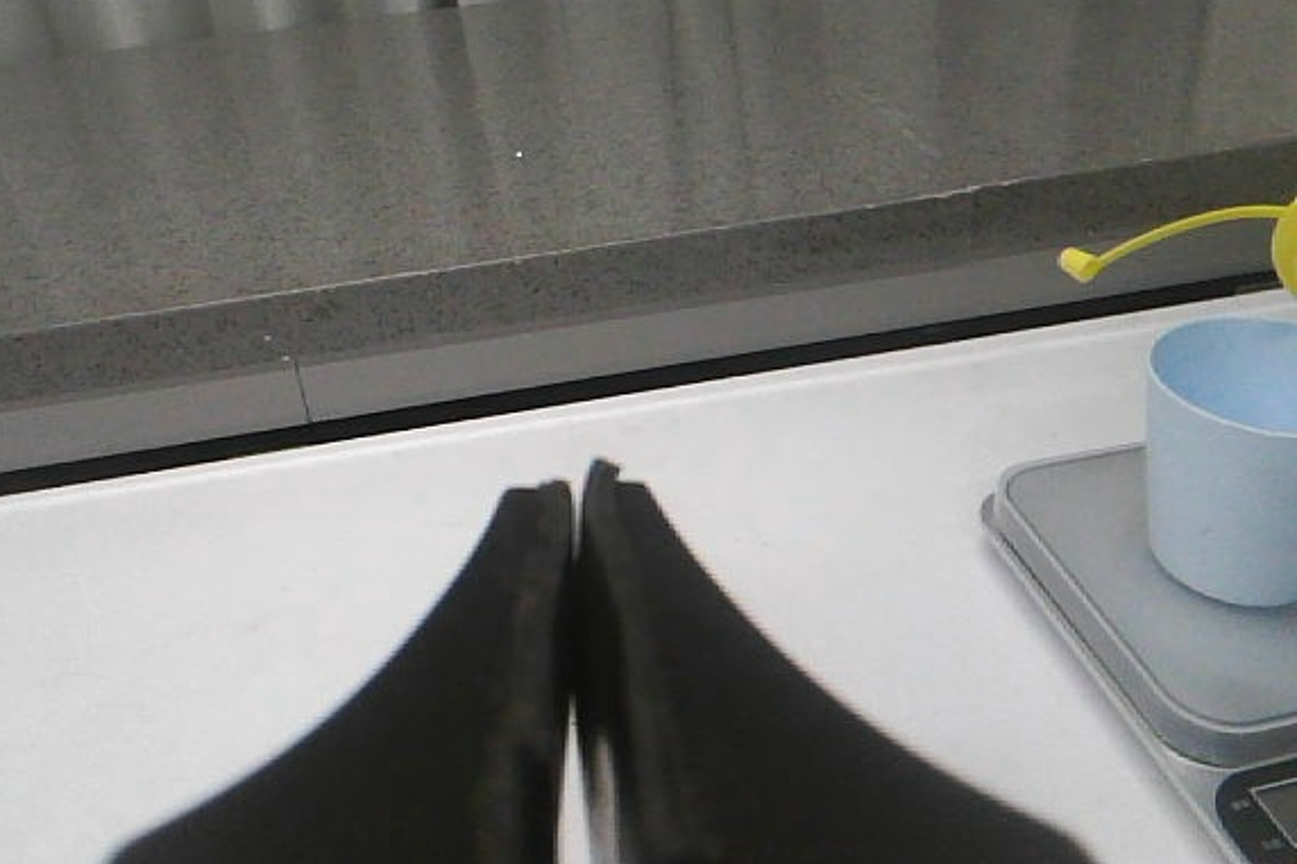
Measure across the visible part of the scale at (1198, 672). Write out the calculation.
True size ≈ 5.8 cm
Edge pixels: (1117, 706), (1248, 609)
Size in the image = sqrt((1248 - 1117)^2 + (706 - 609)^2) = 163 px
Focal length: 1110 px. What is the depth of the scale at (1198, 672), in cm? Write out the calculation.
Depth = focal length * true size / size in the image = 1110 * 5.8 / 163 = 39.5 cm
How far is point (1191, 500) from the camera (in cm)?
38.2
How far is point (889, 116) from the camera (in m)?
0.71
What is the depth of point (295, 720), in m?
0.45
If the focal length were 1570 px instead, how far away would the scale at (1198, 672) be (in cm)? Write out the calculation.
Depth = focal length * true size / size in the image = 1570 * 5.8 / 163 = 55.9 cm
